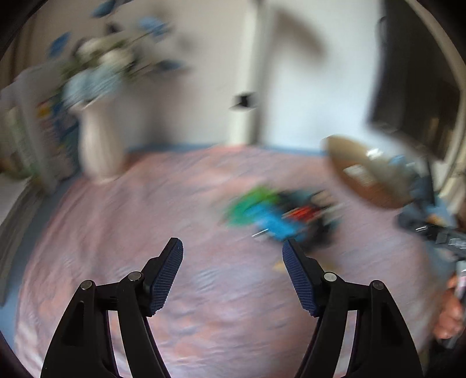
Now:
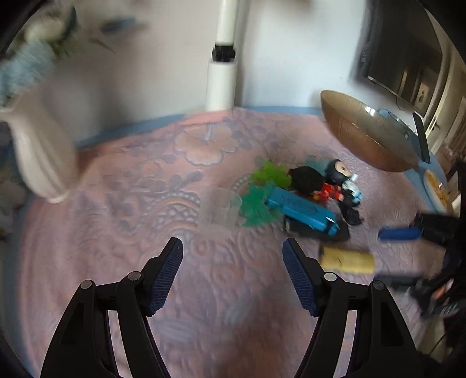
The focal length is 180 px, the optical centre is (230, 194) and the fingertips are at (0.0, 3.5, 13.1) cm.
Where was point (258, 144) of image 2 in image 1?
[261, 173]
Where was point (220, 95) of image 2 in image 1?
[238, 133]
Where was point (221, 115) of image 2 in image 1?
[238, 148]
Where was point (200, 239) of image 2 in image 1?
[206, 242]
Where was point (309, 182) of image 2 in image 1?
[289, 203]
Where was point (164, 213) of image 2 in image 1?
[178, 214]
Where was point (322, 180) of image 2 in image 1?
[302, 202]
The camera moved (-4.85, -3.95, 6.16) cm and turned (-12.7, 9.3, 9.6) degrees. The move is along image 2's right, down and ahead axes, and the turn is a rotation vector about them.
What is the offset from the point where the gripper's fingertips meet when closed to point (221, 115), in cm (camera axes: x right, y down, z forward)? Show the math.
Same point in image 1: (238, 148)
Lens distortion: small
With the camera's turn undone = (238, 148) rotated by (12.7, -9.3, -9.6) degrees = (196, 103)
Parallax in x = 196 - 221 = -25 px
Pixels from centre = 196 - 230 = -34 px
Depth = (focal length * move right - pixels from centre * move ahead) / parallax = (180 * (-4.85) - (-34) * 6.16) / (-25) = (-873 - (-209.44)) / (-25) = -663.56 / (-25) = 26.5 cm
Right of the camera: about -1.5 cm
Down from the camera: about -12.5 cm
Offset = (right, down, depth) - fingertips = (-1.5, -12.5, 26.5) - (0.0, 3.5, 13.1) = (-1.5, -16.0, 13.4) cm
Between the fingers? no
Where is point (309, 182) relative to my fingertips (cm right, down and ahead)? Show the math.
Same point in image 1: (289, 203)
Lens distortion: small
With the camera's turn undone = (289, 203) rotated by (12.7, -9.3, -9.6) degrees = (256, 156)
Parallax in x = 256 - 309 = -53 px
Pixels from centre = 256 - 230 = 26 px
Depth = (focal length * move right - pixels from centre * move ahead) / parallax = (180 * (-4.85) - 26 * 6.16) / (-53) = (-873 - 160.16) / (-53) = -1033.16 / (-53) = 19.5 cm
Right of the camera: about 9.1 cm
Down from the camera: about -1.3 cm
Offset = (right, down, depth) - fingertips = (9.1, -1.3, 19.5) - (0.0, 3.5, 13.1) = (9.1, -4.8, 6.4) cm
Between the fingers? no
